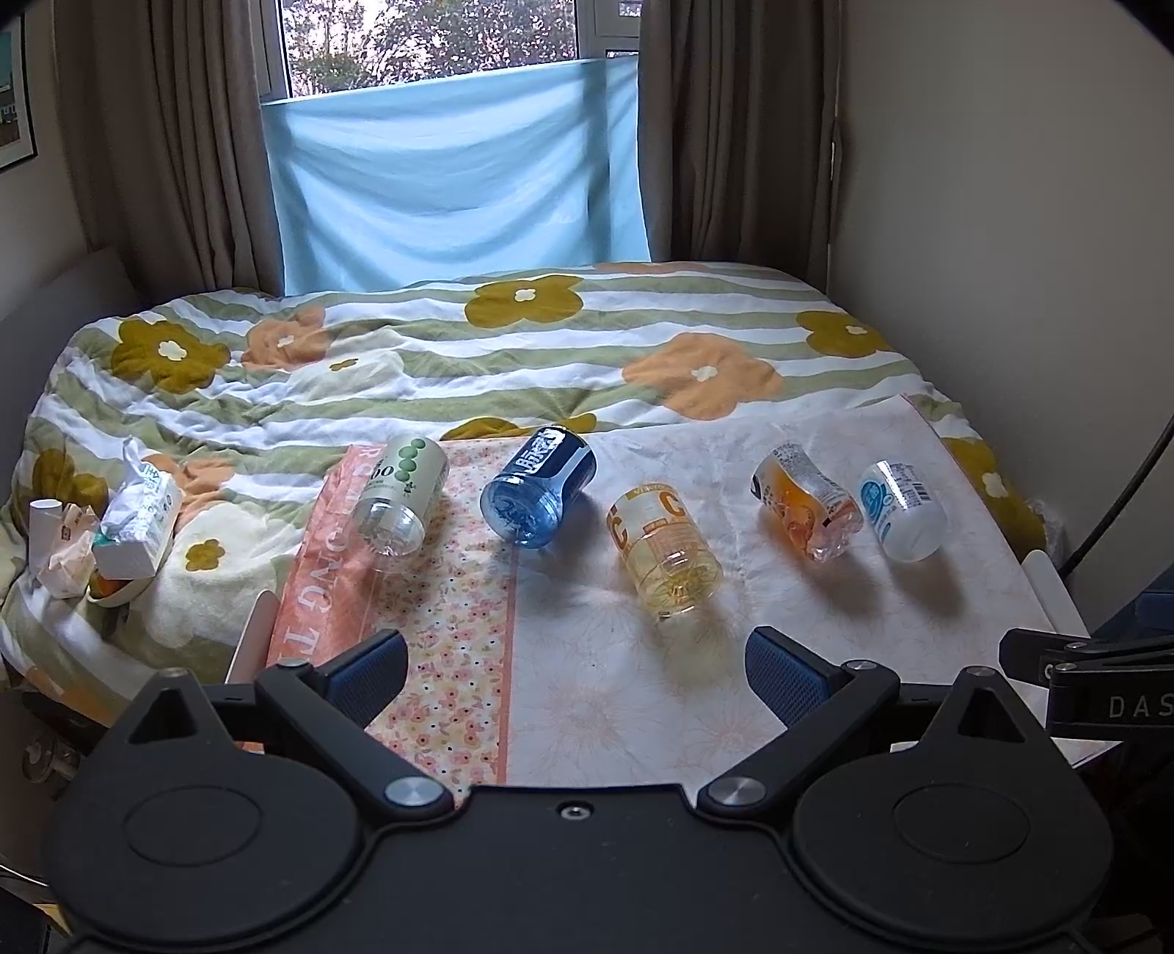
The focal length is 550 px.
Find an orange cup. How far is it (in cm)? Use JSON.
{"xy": [805, 503], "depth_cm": 38.3}
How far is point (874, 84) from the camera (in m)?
0.887
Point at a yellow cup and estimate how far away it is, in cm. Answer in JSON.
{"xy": [664, 551], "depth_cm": 35.0}
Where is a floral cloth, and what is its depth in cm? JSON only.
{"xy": [630, 682], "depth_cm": 34.2}
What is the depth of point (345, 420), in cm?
90.2
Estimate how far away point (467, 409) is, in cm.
89.8
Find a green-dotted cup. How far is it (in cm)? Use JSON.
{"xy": [400, 492], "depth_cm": 39.9}
